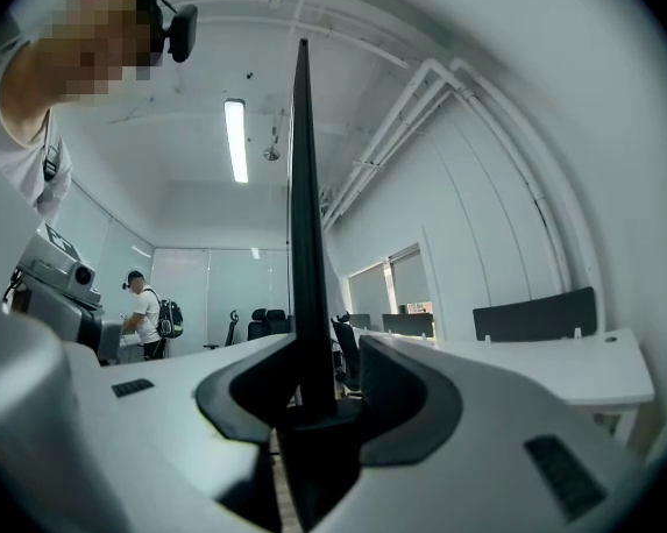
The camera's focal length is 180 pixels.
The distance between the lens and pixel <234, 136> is 53in.
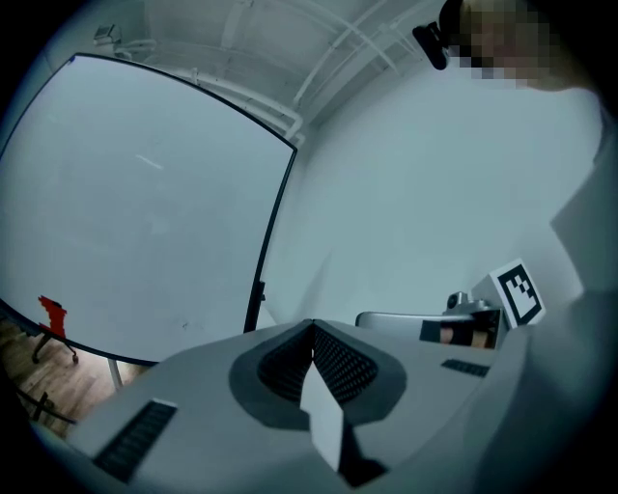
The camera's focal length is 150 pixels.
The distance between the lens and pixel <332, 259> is 36in.
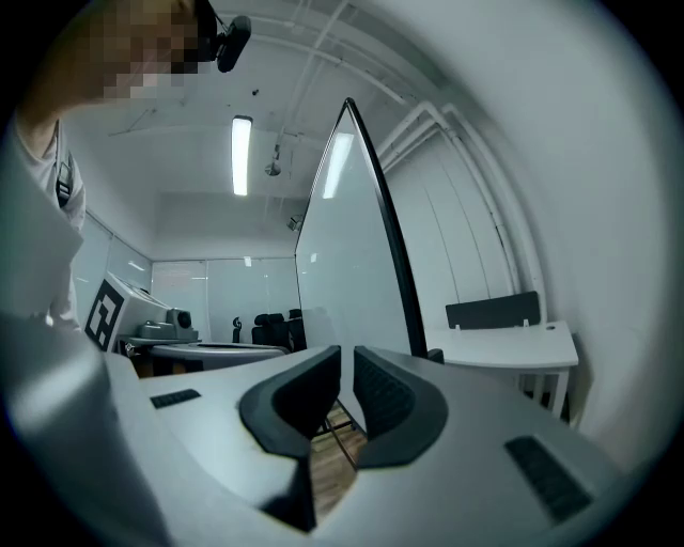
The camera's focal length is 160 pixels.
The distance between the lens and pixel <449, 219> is 54in.
